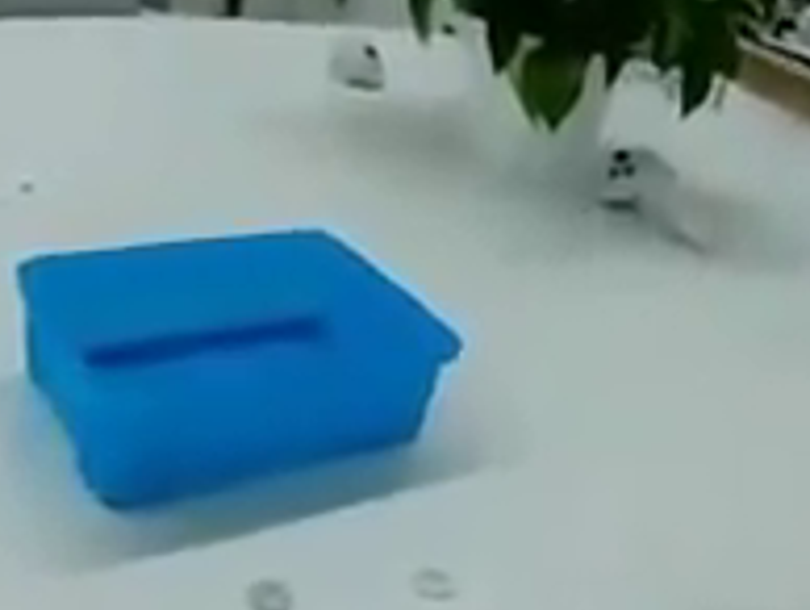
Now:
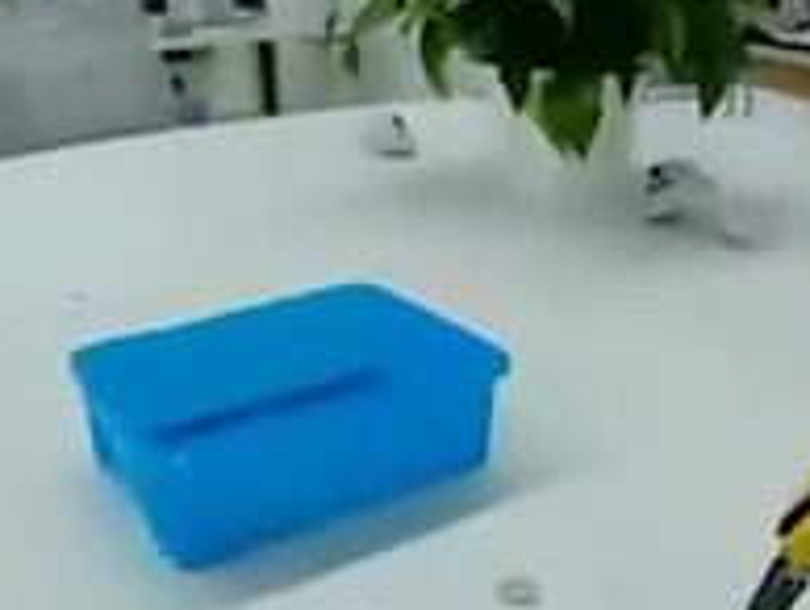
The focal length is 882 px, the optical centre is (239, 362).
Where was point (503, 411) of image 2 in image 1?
[442, 392]
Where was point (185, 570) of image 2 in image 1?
[109, 508]
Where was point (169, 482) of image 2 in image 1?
[100, 411]
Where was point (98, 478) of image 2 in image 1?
[27, 392]
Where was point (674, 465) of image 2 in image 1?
[600, 473]
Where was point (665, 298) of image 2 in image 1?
[613, 292]
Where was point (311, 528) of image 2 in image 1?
[238, 482]
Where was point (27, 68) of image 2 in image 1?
out of view
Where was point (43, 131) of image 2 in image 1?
out of view
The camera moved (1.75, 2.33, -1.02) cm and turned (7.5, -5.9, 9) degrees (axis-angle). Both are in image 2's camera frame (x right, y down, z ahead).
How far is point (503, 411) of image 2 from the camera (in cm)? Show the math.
Same point in image 1: (442, 392)
Lens distortion: too large to triangulate
Depth by eye ≈ 43.6 cm
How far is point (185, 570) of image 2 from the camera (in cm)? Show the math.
Same point in image 1: (109, 508)
Lens distortion: small
With the camera's turn undone = (109, 508) rotated by (-7.5, 5.9, -9) degrees = (232, 640)
Shift in y = 640 - 570 = 70 px
Pixels from centre = 640 - 362 = 278 px
Depth = (focal length × move down - pixels from centre × move ahead) / shift = (882 × 2.33 - 278 × (-1.02)) / 70 = (2055.06 - (-283.56)) / 70 = 2338.62 / 70 = 33.4 cm
